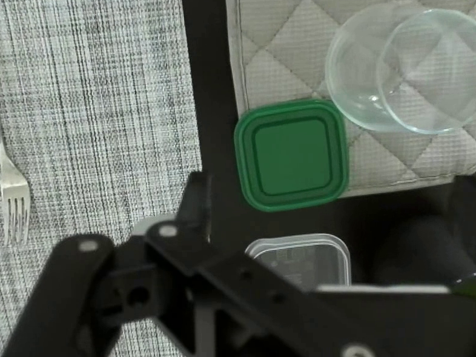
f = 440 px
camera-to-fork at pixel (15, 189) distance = 361 mm
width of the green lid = 87 mm
